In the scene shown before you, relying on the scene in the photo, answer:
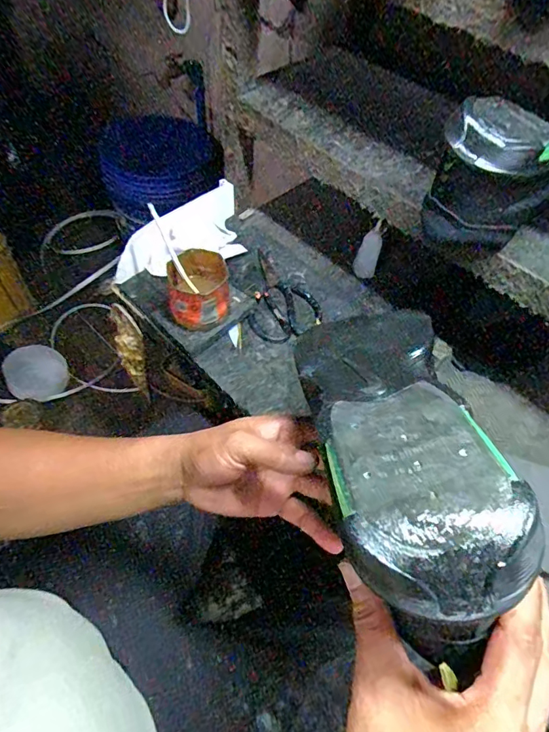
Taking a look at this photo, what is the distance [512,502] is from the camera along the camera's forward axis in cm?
20.3

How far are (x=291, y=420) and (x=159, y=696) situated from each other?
0.29 meters

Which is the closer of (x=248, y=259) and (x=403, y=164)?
(x=403, y=164)

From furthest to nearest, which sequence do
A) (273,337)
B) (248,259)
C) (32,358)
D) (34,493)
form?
(32,358) > (248,259) > (273,337) > (34,493)

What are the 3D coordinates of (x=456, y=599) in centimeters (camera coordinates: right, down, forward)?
(7.6, 9.7, 19.3)

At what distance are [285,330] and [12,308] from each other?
3.085 feet

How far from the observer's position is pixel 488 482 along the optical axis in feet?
0.70

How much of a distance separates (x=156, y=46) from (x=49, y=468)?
1.998 feet

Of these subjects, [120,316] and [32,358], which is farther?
[32,358]

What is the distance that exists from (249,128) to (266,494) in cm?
51.0

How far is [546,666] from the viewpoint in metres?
0.22

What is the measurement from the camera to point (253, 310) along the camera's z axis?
66.7 cm

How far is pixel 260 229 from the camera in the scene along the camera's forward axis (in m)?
0.77

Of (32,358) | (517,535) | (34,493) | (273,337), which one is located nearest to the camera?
(517,535)

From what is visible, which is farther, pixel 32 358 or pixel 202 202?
pixel 32 358

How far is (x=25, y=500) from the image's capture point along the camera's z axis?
387 millimetres

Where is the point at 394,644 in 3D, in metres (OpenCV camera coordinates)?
(0.062, 0.145, 0.241)

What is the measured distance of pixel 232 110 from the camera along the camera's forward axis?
25.22 inches

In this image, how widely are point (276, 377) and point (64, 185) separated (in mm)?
668

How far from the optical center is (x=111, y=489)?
388 mm

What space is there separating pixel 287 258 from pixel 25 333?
87.3 cm

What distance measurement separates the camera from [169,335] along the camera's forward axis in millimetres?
638

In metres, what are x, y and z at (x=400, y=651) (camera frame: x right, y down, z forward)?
(0.065, 0.146, 0.238)
